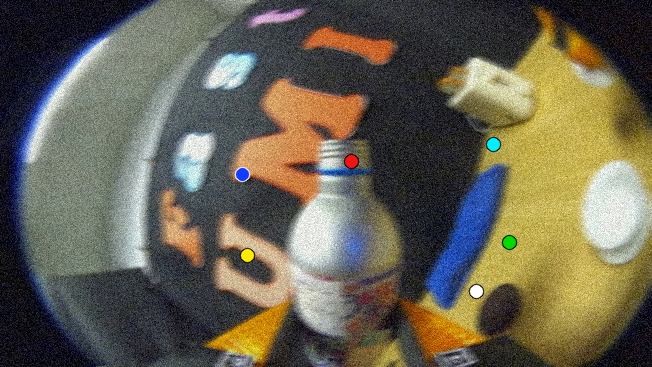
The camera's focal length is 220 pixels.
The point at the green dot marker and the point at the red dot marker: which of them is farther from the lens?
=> The point at the green dot marker.
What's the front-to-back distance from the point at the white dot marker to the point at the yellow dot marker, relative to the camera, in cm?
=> Roughly 29 centimeters.
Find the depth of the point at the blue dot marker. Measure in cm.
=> Roughly 56 centimeters.
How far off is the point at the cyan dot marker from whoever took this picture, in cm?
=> Roughly 42 centimeters.
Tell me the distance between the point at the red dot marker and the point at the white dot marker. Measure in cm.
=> Roughly 34 centimeters.
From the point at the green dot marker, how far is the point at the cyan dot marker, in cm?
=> Roughly 32 centimeters.
